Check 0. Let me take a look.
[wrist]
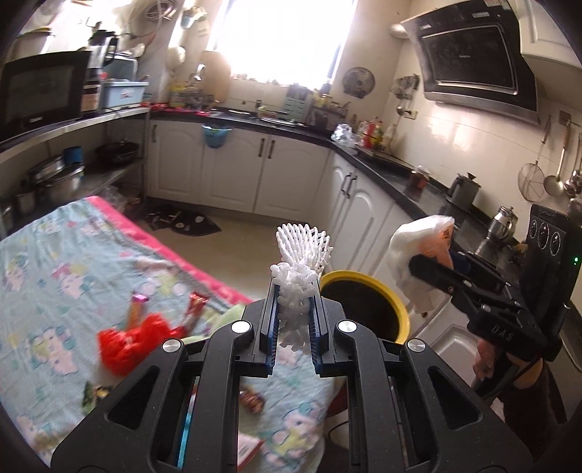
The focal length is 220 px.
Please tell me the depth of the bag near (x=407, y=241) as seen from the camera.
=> About 15.5 cm from the camera.
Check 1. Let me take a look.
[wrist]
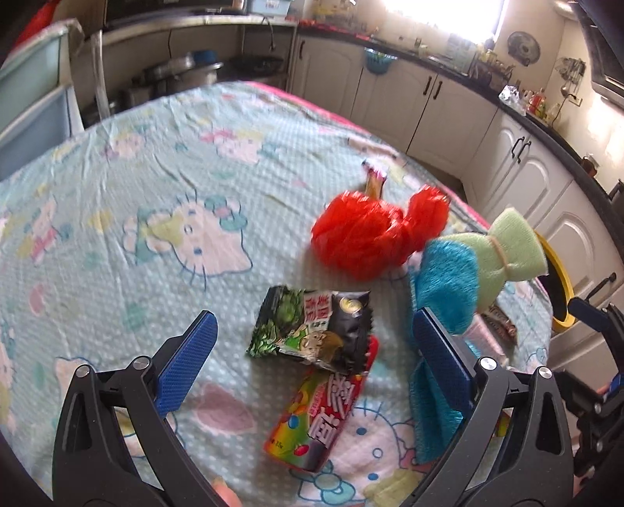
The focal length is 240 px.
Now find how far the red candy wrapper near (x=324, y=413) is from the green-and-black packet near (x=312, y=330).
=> About 4.7 cm.
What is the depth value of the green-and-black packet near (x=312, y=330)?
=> It's roughly 12.7 cm from the lens.
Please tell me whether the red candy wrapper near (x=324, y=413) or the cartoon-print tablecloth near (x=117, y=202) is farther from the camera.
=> The cartoon-print tablecloth, by depth.
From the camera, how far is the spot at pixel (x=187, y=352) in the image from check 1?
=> Approximately 7.9 cm.
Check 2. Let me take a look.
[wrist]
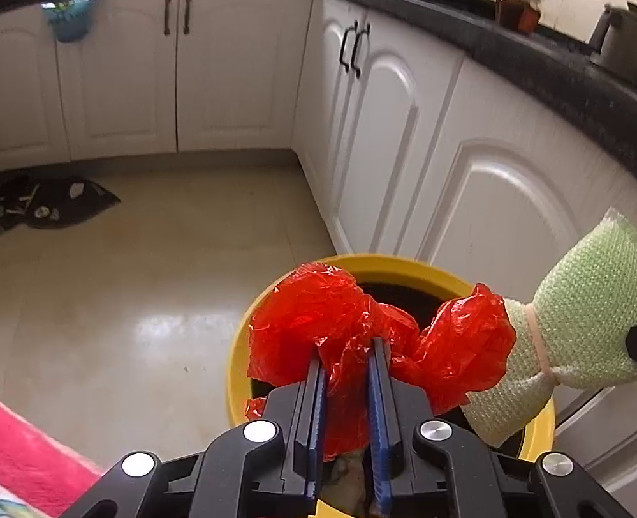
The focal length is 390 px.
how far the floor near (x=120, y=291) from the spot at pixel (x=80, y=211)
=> Estimated: 41.2 cm.
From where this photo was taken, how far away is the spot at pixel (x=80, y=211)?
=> Estimated at 114.0 cm.
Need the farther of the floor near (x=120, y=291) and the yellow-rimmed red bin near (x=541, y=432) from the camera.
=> Looks like the floor.
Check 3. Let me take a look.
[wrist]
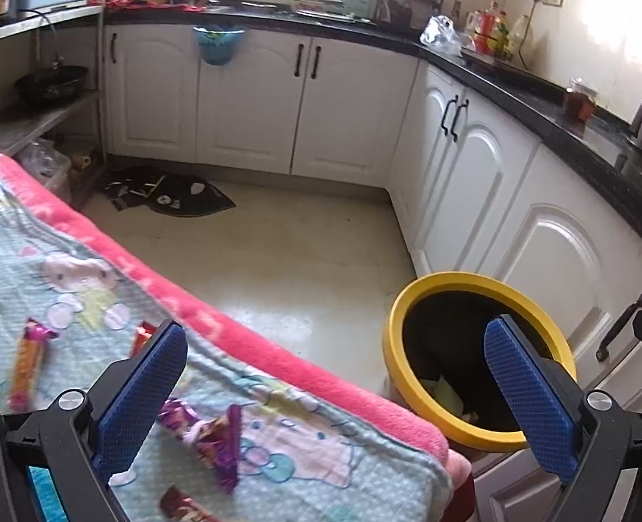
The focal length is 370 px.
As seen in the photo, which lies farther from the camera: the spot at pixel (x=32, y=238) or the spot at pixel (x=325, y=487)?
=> The spot at pixel (x=32, y=238) is farther.
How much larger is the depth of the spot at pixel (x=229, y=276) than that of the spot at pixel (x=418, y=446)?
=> By about 90.1 cm.
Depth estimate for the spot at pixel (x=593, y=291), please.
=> Estimated at 42.3 cm.
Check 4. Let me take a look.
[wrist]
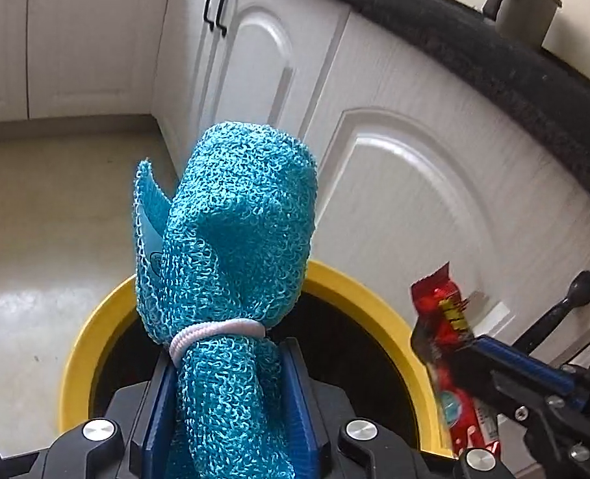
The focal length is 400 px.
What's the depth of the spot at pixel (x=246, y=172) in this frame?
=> Estimated at 12.2 cm.
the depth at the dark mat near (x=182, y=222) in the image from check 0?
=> The depth is 143.3 cm.
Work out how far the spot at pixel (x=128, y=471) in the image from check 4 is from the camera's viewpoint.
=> Estimated at 6.3 cm.
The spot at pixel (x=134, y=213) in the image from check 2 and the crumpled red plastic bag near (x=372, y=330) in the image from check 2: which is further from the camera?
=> The spot at pixel (x=134, y=213) in the image from check 2, it's more distant.
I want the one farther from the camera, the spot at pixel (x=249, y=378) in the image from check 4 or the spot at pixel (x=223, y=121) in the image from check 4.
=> The spot at pixel (x=223, y=121) in the image from check 4.
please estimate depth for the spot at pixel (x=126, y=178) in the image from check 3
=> Roughly 140.1 cm from the viewpoint.
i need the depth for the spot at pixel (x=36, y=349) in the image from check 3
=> 22.2 cm.
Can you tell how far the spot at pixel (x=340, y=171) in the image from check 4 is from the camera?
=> About 45.4 cm.
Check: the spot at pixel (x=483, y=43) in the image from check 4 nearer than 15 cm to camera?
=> no
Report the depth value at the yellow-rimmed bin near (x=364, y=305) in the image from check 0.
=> 61.9 cm or so.
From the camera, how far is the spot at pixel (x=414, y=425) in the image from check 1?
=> Depth: 12.0 cm.
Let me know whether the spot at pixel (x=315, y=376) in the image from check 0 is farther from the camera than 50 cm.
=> no
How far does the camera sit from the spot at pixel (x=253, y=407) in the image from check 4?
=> It's 9.0 cm away.
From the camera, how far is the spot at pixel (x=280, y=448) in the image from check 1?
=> That's 8.8 cm.
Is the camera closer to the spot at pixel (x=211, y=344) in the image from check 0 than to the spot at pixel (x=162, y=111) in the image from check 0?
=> yes
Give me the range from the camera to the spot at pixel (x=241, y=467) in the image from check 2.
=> It's about 6.6 cm away.
